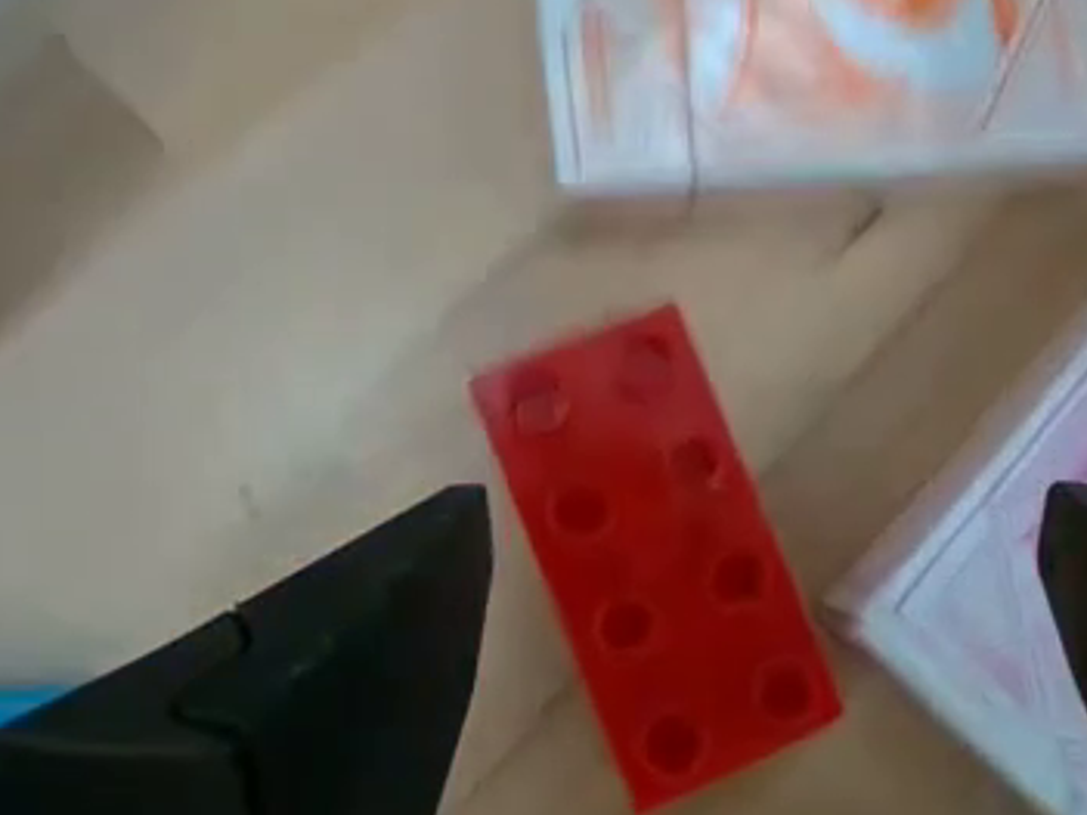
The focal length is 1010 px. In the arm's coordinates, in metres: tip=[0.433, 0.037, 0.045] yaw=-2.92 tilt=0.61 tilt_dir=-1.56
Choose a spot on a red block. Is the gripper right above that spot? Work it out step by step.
Red block: at (658, 546)
Where the gripper would land: (732, 544)
Error right in the picture: about -0.010 m
Error up in the picture: about -0.001 m
Picture right, in the arm's axes = (cos(yaw), sin(yaw)) = (cos(-2.92), sin(-2.92)) = (-0.976, -0.220)
Picture up, in the arm's axes = (-sin(yaw), cos(yaw)) = (0.220, -0.976)
Move = error right * picture right + error up * picture up = -0.010 * (-0.976, -0.220) + (-0.001) * (0.220, -0.976) = (0.010, 0.003) m
Goal = tip + move = (0.433, 0.037) + (0.010, 0.003) = (0.443, 0.040) m
Length of the move = sqrt(0.010^2 + 0.003^2) = 0.010 m
Lined up (within 0.02 m)? 0.010 < 0.02, so yes
